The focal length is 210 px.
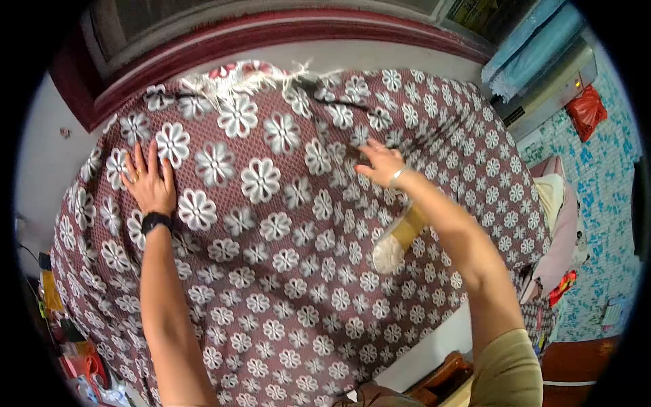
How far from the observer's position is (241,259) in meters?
0.51

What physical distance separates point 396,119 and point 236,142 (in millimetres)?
446

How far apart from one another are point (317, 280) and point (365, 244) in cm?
25.1

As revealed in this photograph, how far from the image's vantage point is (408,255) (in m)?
0.85

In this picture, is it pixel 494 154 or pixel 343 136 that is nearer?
pixel 343 136

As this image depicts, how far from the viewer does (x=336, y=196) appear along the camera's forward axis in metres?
0.62

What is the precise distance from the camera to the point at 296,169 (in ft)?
1.36

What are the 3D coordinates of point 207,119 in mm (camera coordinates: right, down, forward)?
(-230, -167, 310)

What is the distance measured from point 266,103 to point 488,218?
3.747 ft

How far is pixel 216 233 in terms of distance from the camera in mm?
394

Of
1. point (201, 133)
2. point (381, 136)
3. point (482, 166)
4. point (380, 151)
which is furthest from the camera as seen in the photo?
point (482, 166)

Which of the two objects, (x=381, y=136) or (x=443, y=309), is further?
(x=443, y=309)

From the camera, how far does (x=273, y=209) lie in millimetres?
444

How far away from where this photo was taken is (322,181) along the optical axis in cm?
50.9

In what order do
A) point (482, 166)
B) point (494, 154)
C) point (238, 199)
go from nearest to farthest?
point (238, 199), point (494, 154), point (482, 166)

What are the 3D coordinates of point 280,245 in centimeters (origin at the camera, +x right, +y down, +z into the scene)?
(-13.5, 9.2, 53.5)

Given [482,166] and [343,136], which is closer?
[343,136]

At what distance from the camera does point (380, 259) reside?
2.444 ft

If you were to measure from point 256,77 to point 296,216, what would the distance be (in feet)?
1.09

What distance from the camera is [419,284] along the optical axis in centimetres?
83.3

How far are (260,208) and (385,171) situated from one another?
0.867 feet

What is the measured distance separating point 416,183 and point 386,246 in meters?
0.46

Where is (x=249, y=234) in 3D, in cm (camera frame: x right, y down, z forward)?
(-19.2, 5.8, 46.3)
